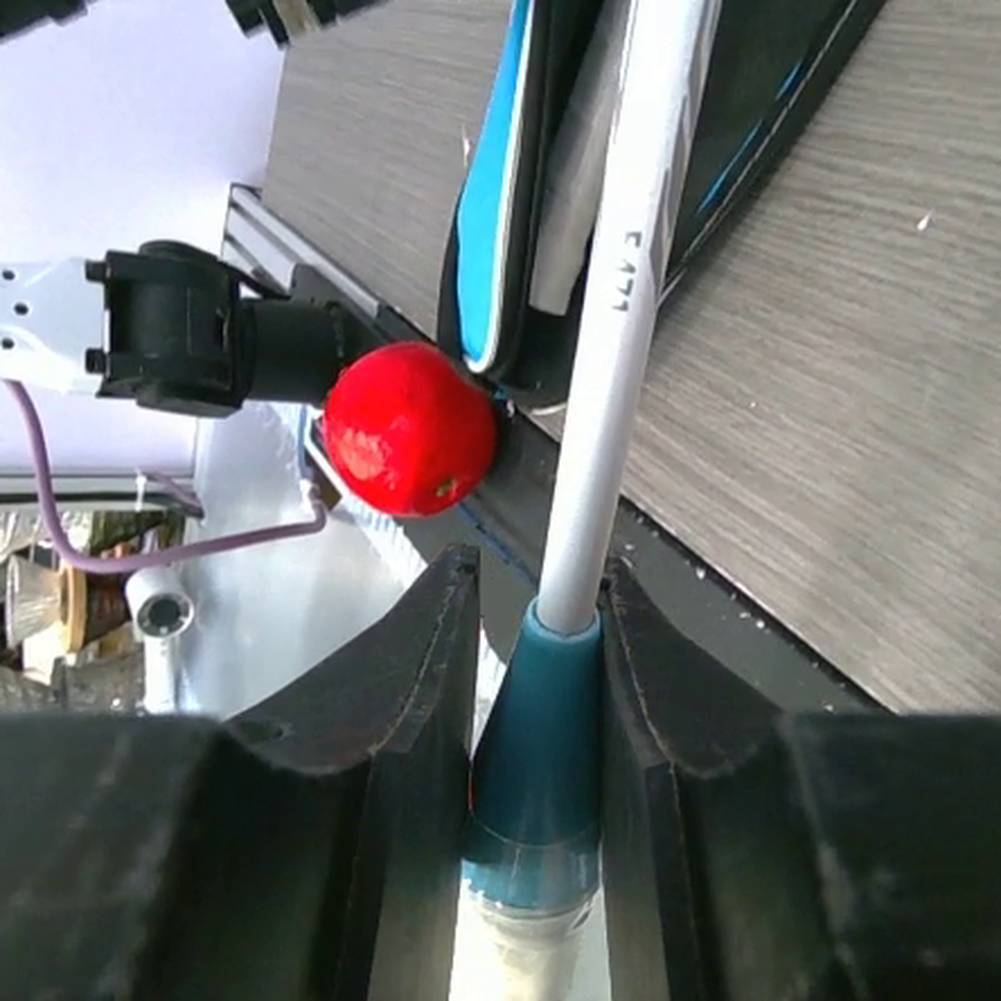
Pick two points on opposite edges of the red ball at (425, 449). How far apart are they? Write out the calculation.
True span ≈ 7.8 cm
Edge pixels: (346, 370), (469, 493)
Span in the image = sqrt((469 - 346)^2 + (493 - 370)^2) = 174 px
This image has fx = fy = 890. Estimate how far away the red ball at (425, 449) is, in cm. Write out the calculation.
Depth = focal length * true span / span in the image = 890 * 7.8 / 174 = 39.9 cm
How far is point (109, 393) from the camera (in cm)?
46.5
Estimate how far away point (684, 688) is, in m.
0.09
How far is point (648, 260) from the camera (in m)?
0.10
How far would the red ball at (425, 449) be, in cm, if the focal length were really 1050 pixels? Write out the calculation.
Depth = focal length * true span / span in the image = 1050 * 7.8 / 174 = 47.1 cm
